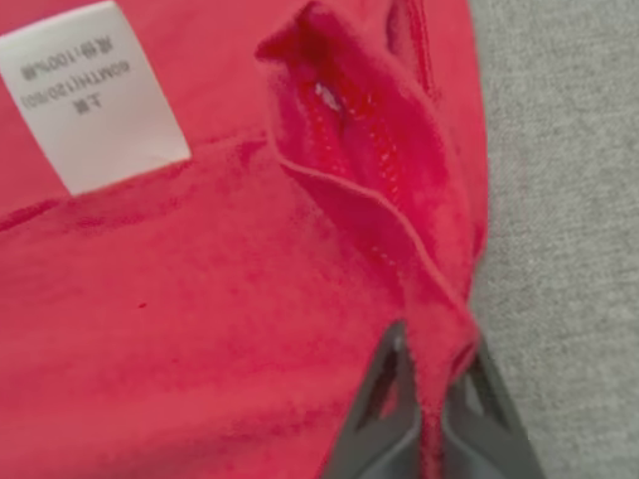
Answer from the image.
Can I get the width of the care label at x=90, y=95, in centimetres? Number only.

2.6

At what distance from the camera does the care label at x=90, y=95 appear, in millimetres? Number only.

121

